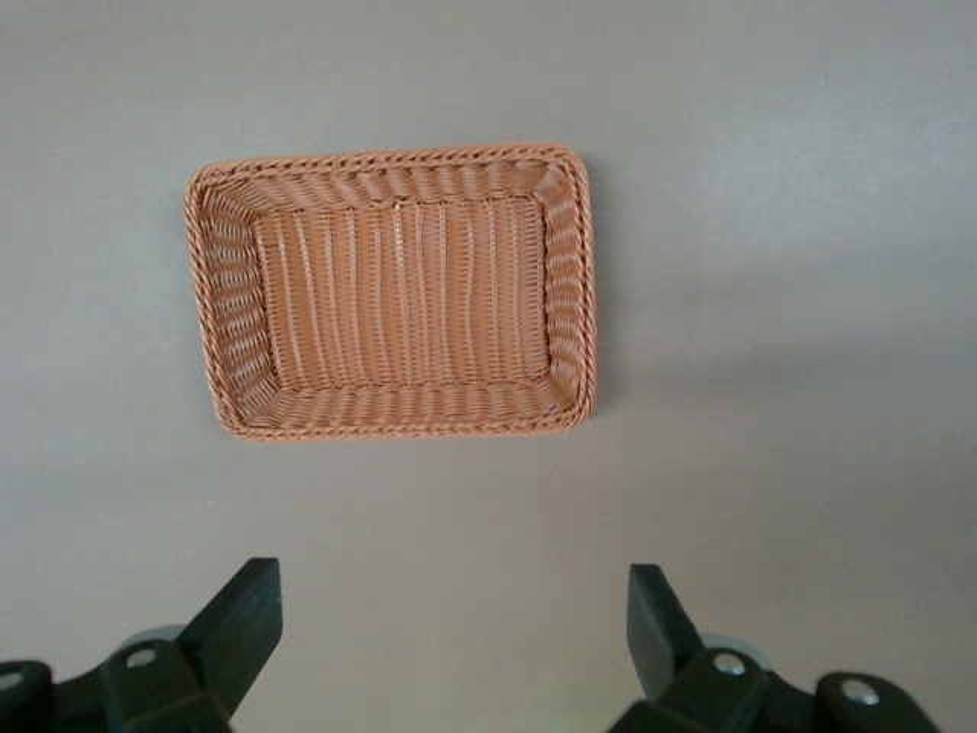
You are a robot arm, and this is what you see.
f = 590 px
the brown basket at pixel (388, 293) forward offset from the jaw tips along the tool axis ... 411mm.
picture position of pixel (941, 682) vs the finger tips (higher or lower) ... Lower.
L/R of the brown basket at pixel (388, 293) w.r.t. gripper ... Left.
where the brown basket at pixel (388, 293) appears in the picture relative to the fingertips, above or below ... Above.
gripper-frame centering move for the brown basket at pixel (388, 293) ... Left 90mm, up 102mm.
